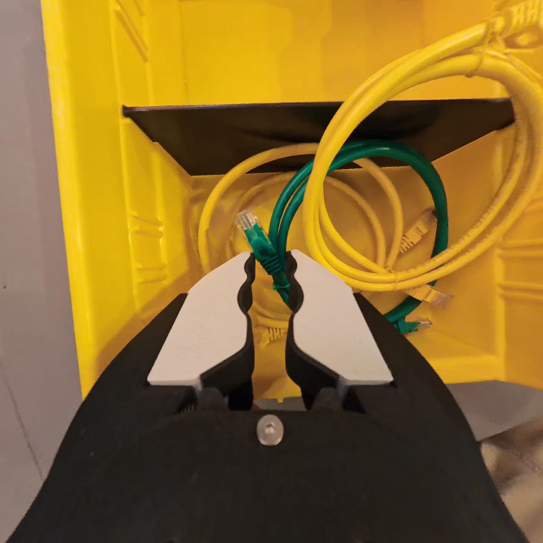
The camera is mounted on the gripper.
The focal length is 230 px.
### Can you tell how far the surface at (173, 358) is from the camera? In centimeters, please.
6.8 cm

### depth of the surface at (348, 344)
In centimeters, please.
7.2 cm

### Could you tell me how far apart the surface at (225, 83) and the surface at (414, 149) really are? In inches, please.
5.6 in

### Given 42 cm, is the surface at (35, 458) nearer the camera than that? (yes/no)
Yes

